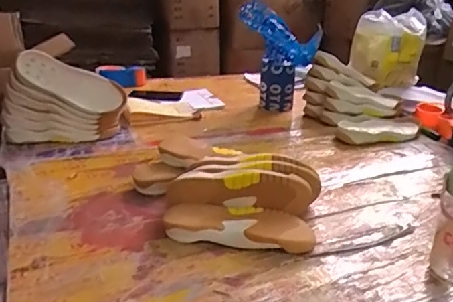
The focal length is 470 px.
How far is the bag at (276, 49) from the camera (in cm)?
144.5
